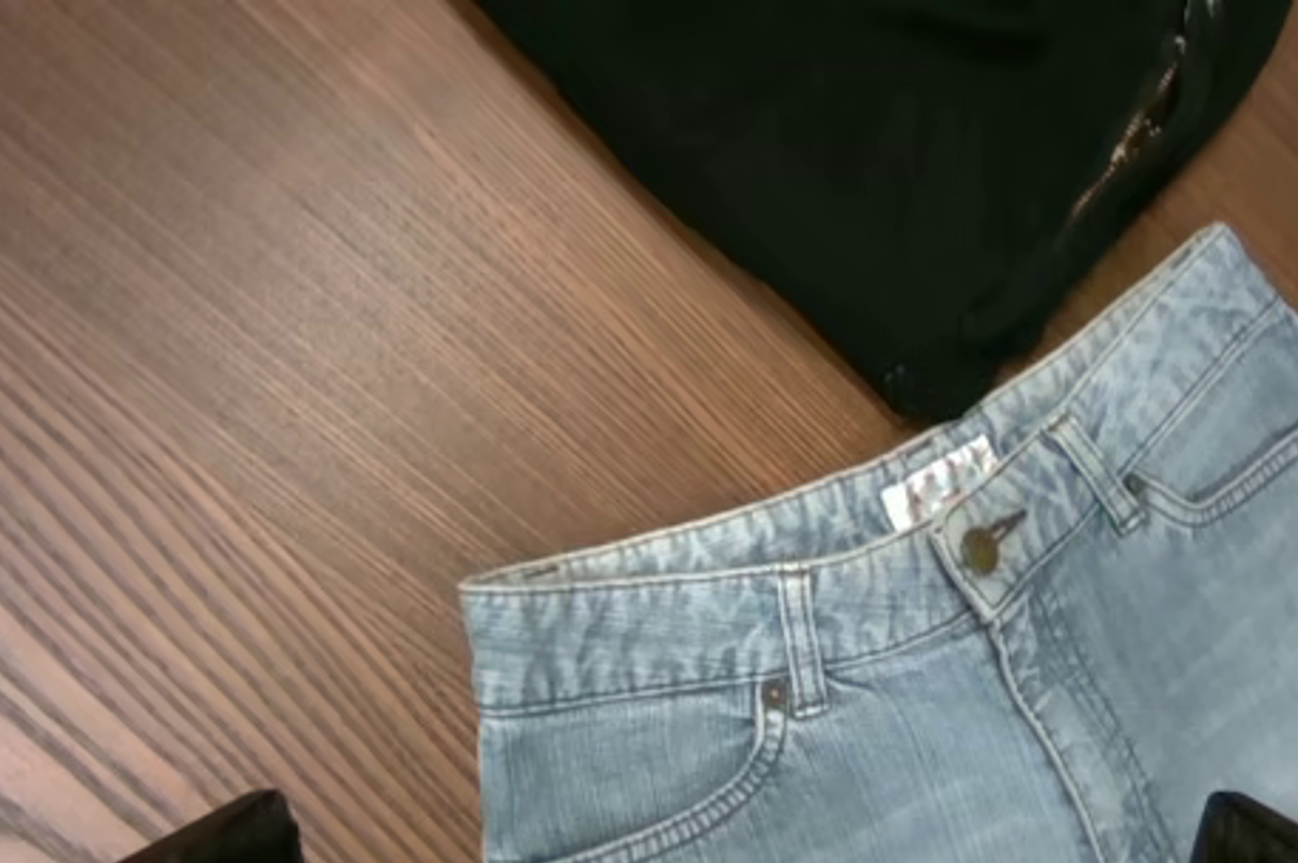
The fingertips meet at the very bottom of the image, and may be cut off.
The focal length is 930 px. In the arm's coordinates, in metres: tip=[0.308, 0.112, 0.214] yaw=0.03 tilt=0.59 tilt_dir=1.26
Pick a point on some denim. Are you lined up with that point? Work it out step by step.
Denim: at (862, 742)
Spot straight below the gripper: (607, 672)
Error right in the image ≈ 0.091 m
Error up in the image ≈ -0.026 m
Image right, in the arm's axes = (cos(yaw), sin(yaw)) = (cos(0.03), sin(0.03)) = (1.000, 0.030)
Image up, in the arm's axes = (-sin(yaw), cos(yaw)) = (-0.030, 1.000)
Move = error right × image right + error up × image up = 0.091 × (1.000, 0.030) + (-0.026) × (-0.030, 1.000) = (0.092, -0.023) m
Target = tip + move = (0.308, 0.112) + (0.092, -0.023) = (0.400, 0.089) m
Length of the move = √(0.092² + (-0.023)²) = 0.095 m
Lined up (within 0.02 m)? 0.095 ≥ 0.02, so no
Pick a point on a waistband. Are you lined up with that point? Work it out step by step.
Waistband: at (773, 591)
Spot straight below the gripper: (607, 672)
Error right in the image ≈ 0.058 m
Error up in the image ≈ 0.028 m
Image right, in the arm's axes = (cos(yaw), sin(yaw)) = (cos(0.03), sin(0.03)) = (1.000, 0.030)
Image up, in the arm's axes = (-sin(yaw), cos(yaw)) = (-0.030, 1.000)
Move = error right × image right + error up × image up = 0.058 × (1.000, 0.030) + 0.028 × (-0.030, 1.000) = (0.057, 0.030) m
Target = tip + move = (0.308, 0.112) + (0.057, 0.030) = (0.365, 0.142) m
Length of the move = √(0.057² + 0.030²) = 0.064 m
Lined up (within 0.02 m)? 0.064 ≥ 0.02, so no
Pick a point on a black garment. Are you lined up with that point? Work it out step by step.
Black garment: at (881, 140)
Spot straight below the gripper: (607, 672)
Error right in the image ≈ 0.086 m
Error up in the image ≈ 0.181 m
Image right, in the arm's axes = (cos(yaw), sin(yaw)) = (cos(0.03), sin(0.03)) = (1.000, 0.030)
Image up, in the arm's axes = (-sin(yaw), cos(yaw)) = (-0.030, 1.000)
Move = error right × image right + error up × image up = 0.086 × (1.000, 0.030) + 0.181 × (-0.030, 1.000) = (0.081, 0.184) m
Target = tip + move = (0.308, 0.112) + (0.081, 0.184) = (0.389, 0.296) m
Length of the move = √(0.081² + 0.184²) = 0.201 m
Lined up (within 0.02 m)? 0.201 ≥ 0.02, so no
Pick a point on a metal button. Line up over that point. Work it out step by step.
Metal button: at (975, 540)
Spot straight below the gripper: (607, 672)
Error right in the image ≈ 0.134 m
Error up in the image ≈ 0.048 m
Image right, in the arm's axes = (cos(yaw), sin(yaw)) = (cos(0.03), sin(0.03)) = (1.000, 0.030)
Image up, in the arm's axes = (-sin(yaw), cos(yaw)) = (-0.030, 1.000)
Move = error right × image right + error up × image up = 0.134 × (1.000, 0.030) + 0.048 × (-0.030, 1.000) = (0.133, 0.052) m
Target = tip + move = (0.308, 0.112) + (0.133, 0.052) = (0.441, 0.164) m
Length of the move = √(0.133² + 0.052²) = 0.143 m
Lined up before the move (within 0.02 m)? 0.143 ≥ 0.02, so no
